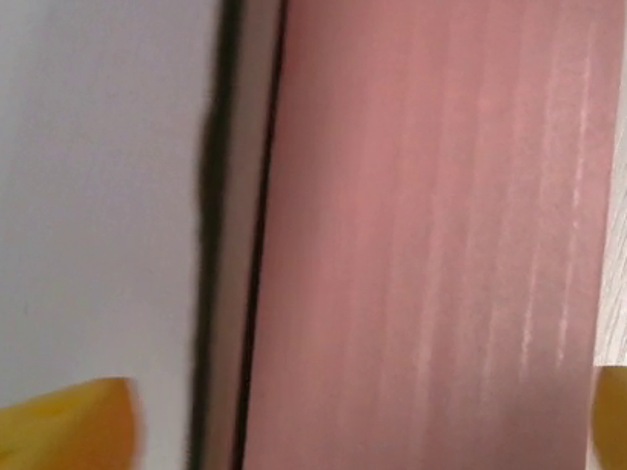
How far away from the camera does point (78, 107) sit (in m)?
0.18

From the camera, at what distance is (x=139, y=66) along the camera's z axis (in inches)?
6.80

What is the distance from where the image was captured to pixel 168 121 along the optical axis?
173 mm

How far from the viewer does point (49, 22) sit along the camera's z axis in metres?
0.18

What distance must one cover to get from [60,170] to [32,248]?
0.03 meters

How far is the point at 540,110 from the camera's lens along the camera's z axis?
0.08m

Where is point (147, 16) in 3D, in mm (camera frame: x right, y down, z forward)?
(-48, -63, 171)

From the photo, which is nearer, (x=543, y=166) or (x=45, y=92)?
(x=543, y=166)

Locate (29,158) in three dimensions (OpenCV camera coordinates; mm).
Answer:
(-84, -23, 181)

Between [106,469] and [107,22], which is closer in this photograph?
[106,469]

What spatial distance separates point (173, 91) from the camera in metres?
0.17

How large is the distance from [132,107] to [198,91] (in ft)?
0.07

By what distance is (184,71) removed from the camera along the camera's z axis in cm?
17.1

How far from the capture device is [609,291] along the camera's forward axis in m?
0.16

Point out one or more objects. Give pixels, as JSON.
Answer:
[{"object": "paper box", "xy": [453, 199]}]

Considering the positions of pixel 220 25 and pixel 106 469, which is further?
pixel 220 25

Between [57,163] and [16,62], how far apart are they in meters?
0.03

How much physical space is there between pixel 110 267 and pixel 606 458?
5.48 inches
